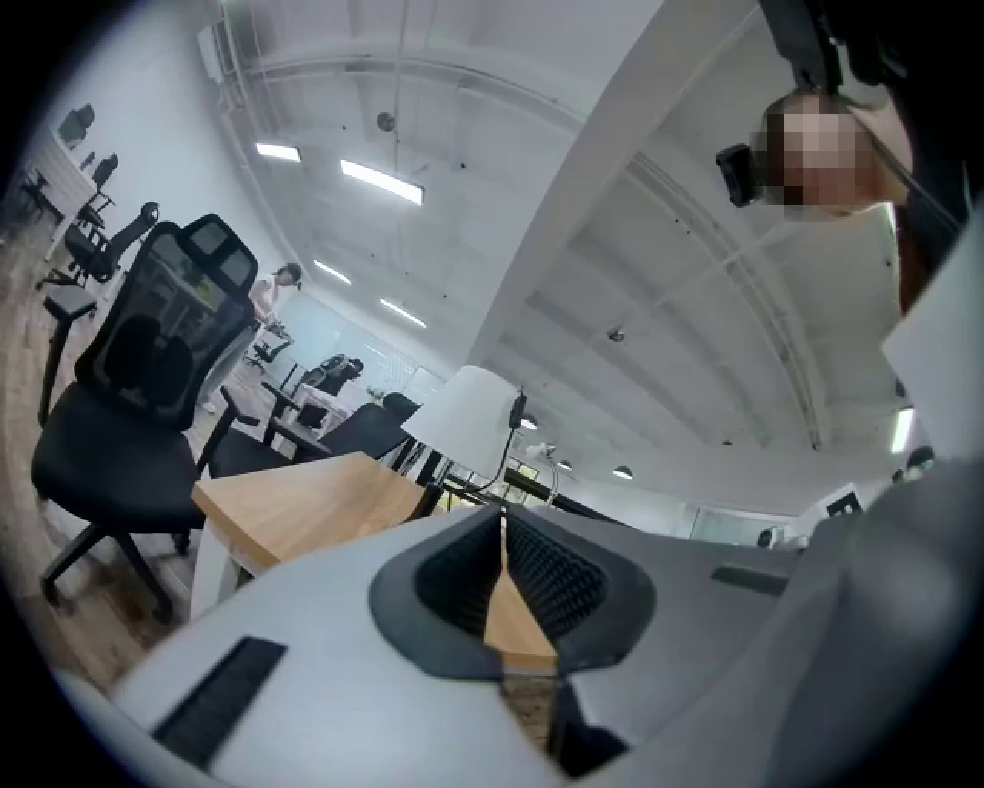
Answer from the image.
Quick check: the table lamp located at <469, 428> wider than 9.9 centimeters? Return JSON.
Answer: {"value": true}
